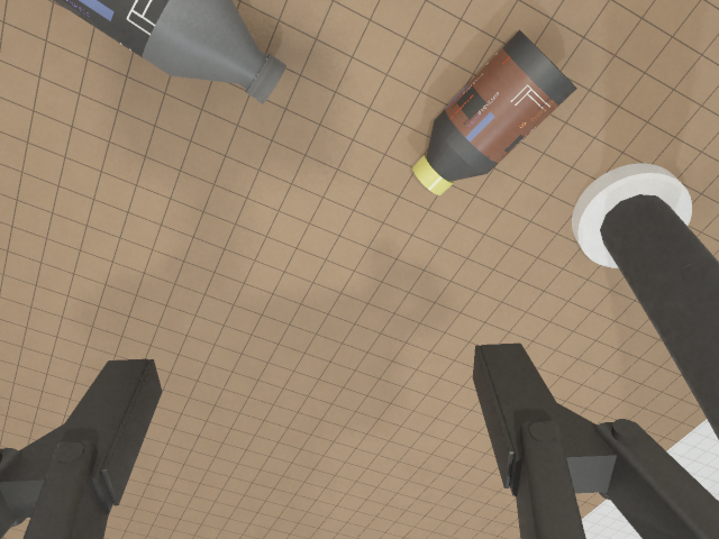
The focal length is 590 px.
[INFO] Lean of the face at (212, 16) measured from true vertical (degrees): 40 deg
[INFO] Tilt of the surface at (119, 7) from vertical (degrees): 84 deg
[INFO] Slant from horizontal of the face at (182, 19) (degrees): 20 deg
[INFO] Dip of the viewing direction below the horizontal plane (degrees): 54 deg
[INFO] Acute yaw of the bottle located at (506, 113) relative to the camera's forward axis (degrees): 41 deg
